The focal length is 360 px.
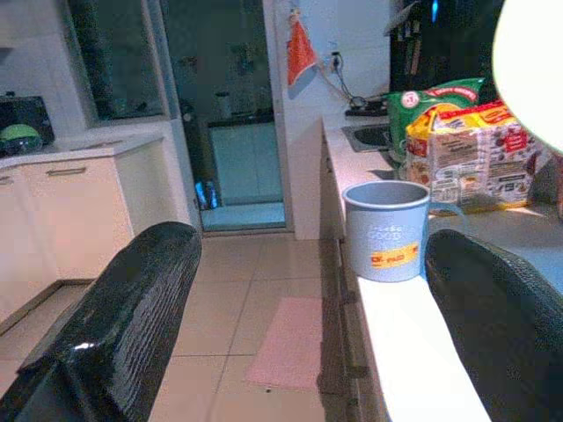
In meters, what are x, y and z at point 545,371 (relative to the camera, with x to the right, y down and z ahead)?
(0.044, 0.027, 0.060)

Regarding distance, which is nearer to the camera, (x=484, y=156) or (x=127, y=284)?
(x=127, y=284)

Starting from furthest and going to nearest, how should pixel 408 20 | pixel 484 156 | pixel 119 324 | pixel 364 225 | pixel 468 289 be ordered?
pixel 408 20, pixel 484 156, pixel 364 225, pixel 468 289, pixel 119 324

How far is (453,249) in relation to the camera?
8.9cm

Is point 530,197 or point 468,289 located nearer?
point 468,289

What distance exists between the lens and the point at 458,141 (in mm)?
443

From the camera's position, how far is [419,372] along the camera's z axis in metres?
0.231

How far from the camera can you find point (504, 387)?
0.232 ft

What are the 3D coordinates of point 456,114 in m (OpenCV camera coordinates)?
(0.228, -0.128, 0.472)

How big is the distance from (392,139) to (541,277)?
55.0cm

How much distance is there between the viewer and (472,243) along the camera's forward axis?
8.6 cm

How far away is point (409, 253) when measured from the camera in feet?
1.066

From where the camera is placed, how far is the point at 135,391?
64 mm

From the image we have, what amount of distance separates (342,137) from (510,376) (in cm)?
112.4

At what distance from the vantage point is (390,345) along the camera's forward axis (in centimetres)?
25.9

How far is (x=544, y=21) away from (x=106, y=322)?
0.273 m

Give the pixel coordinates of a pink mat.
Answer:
[286, 344]

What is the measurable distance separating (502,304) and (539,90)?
7.35 inches
